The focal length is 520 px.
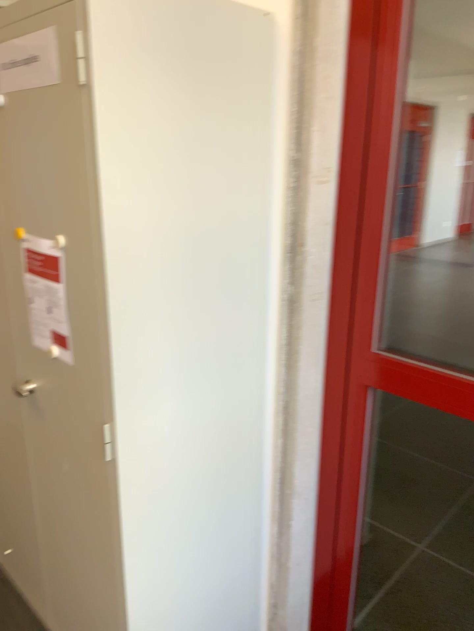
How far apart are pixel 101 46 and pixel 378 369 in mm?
970

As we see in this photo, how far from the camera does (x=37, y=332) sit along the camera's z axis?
1378 mm

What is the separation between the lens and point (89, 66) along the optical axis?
0.98m

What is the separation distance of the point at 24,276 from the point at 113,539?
0.72 m

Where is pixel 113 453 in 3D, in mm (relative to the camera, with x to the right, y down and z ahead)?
(-286, 340, 1228)

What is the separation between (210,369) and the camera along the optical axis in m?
1.36

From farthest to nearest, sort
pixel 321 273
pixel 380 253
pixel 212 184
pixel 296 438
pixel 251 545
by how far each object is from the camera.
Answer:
pixel 251 545
pixel 296 438
pixel 321 273
pixel 380 253
pixel 212 184

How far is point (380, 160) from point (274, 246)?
333 mm

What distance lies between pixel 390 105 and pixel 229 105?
1.20ft

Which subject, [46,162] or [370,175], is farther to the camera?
[370,175]

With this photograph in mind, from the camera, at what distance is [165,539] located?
1384mm

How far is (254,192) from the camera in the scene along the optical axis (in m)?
1.33

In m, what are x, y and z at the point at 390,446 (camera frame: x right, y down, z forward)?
(0.86, 0.77, 2.94)

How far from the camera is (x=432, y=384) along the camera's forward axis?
1279mm

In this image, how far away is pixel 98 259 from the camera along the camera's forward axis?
1.10 metres

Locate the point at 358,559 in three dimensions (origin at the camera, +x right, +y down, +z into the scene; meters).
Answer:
(0.50, 1.02, 2.14)

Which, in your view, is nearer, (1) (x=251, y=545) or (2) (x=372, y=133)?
(2) (x=372, y=133)

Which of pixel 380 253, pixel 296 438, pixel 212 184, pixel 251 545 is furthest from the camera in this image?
pixel 251 545

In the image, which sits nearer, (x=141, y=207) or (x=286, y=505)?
(x=141, y=207)

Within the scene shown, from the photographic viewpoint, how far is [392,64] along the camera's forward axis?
46.1 inches

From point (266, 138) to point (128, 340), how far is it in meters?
0.60

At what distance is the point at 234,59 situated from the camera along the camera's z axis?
3.88ft

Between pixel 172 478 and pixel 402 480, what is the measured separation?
1.71m
